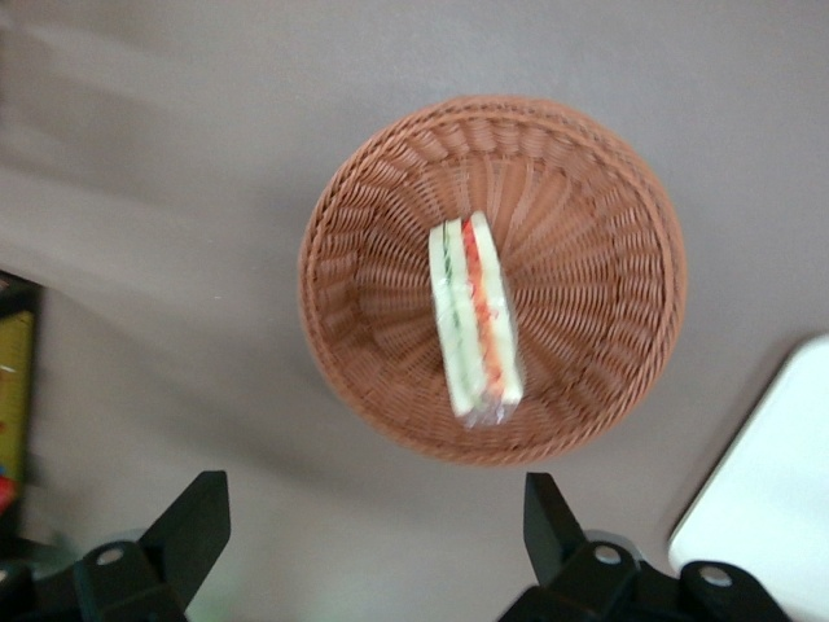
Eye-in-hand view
To reach the basket at column 377, row 376, the hand has to go left.
The distance from the fingertips to the sandwich at column 476, row 315 is 0.205 m.
The distance between the lens and the basket at column 377, row 376 is 0.449 m.
